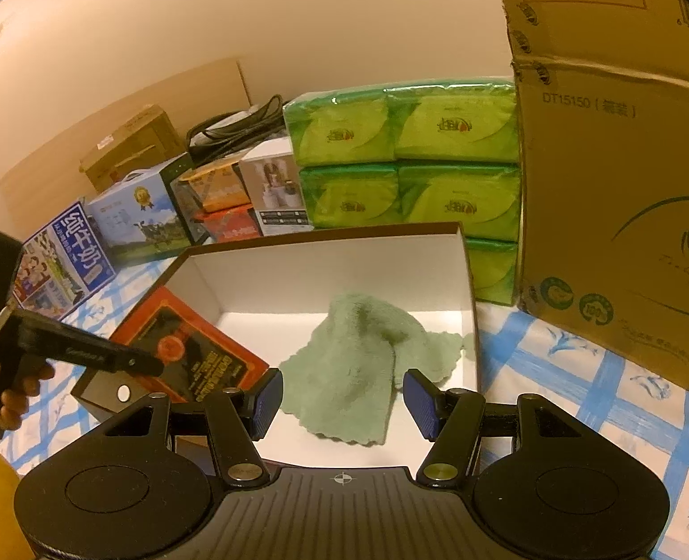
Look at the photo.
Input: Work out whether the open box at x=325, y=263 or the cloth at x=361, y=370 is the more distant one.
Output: The farther one is the open box.
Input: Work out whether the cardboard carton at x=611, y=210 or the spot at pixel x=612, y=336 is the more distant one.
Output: The farther one is the spot at pixel x=612, y=336.
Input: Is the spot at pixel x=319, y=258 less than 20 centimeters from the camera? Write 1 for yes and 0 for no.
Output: 0
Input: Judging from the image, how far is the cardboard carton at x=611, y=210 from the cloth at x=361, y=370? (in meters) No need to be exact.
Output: Roughly 0.26 meters in a straight line.
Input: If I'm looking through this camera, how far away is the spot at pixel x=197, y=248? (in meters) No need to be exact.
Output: 0.40 meters or so.
